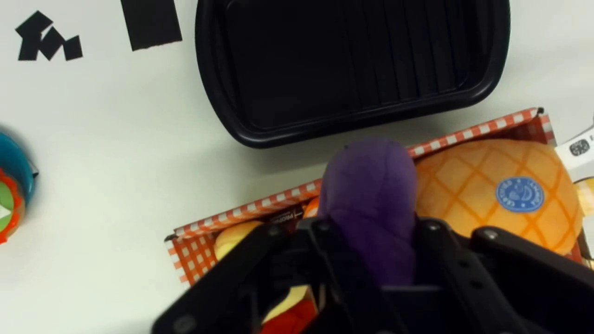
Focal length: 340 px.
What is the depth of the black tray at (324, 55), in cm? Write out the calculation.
True span ≈ 25.0 cm
Edge pixels: (200, 74), (501, 74)
Span in the image = 501 − 200 = 301 px
Depth = focal length × true span ÷ span in the image = 340 × 25.0 ÷ 301 = 28.2 cm
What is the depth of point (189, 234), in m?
0.232
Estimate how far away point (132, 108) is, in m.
0.330
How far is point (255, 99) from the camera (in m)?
0.318
